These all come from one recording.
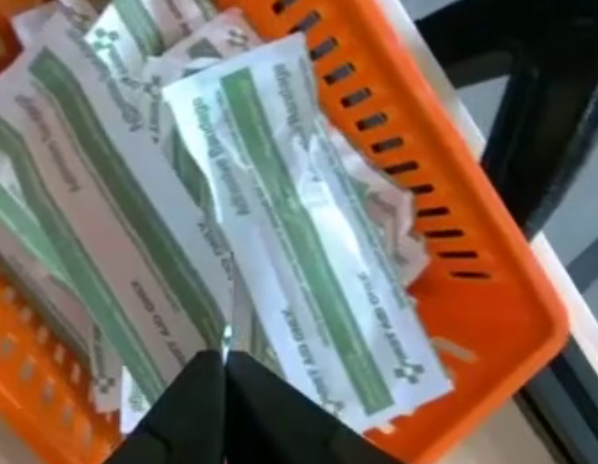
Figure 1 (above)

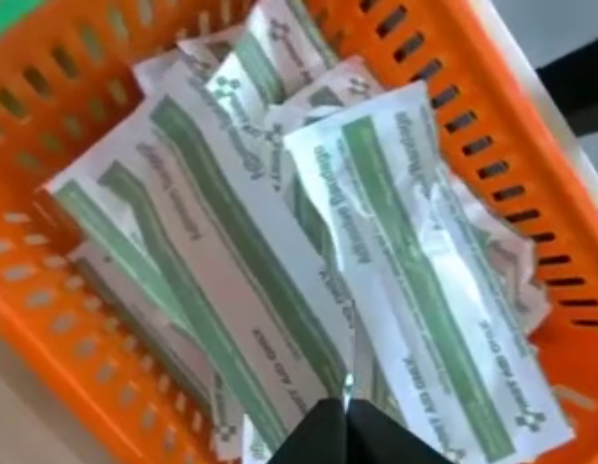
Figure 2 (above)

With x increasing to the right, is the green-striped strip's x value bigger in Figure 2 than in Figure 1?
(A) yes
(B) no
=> A
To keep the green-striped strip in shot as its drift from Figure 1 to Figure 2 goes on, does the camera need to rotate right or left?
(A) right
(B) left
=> A
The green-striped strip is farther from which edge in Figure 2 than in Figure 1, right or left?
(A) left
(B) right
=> A
